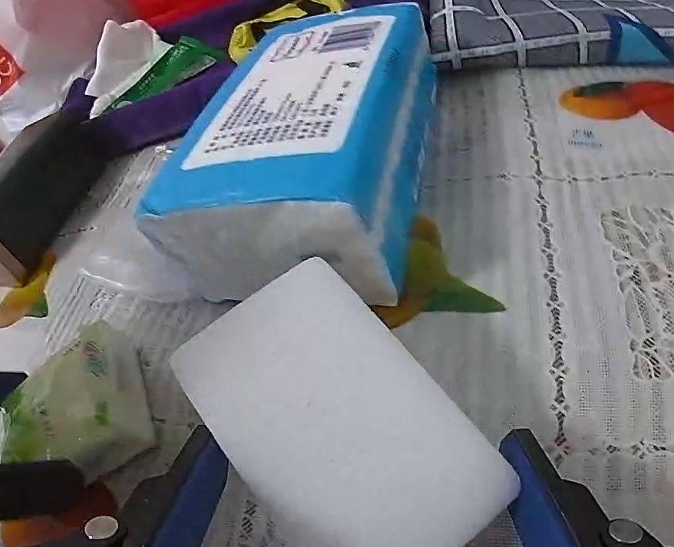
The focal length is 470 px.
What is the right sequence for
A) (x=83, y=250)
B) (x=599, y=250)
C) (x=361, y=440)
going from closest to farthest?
(x=361, y=440) → (x=599, y=250) → (x=83, y=250)

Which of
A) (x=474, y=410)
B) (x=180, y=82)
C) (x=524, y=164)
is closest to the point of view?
(x=474, y=410)

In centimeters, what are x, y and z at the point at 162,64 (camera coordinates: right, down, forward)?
(-16.4, -19.8, 39.2)

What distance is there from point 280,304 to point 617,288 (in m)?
0.115

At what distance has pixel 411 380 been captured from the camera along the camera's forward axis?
0.346 ft

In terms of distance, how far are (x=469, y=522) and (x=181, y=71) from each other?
41.8cm

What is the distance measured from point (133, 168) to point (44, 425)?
0.221 m

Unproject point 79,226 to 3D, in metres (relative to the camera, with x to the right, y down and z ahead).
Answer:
(-0.181, -0.036, 0.298)

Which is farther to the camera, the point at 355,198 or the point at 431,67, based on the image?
the point at 431,67

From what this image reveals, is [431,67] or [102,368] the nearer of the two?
[102,368]

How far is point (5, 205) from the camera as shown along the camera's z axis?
258 millimetres

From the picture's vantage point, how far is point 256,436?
102mm

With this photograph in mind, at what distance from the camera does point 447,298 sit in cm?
16.5

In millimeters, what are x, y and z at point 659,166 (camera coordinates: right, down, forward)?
(144, -52, 174)

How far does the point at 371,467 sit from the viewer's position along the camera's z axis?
3.72 inches

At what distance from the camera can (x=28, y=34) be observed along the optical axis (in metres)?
0.410

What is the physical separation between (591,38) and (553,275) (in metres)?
0.170

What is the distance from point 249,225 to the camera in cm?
15.2

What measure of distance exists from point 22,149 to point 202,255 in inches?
8.93

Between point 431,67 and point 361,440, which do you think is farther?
point 431,67

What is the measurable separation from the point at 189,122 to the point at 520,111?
0.215 metres

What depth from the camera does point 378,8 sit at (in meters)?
0.218

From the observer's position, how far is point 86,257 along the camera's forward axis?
0.870 ft
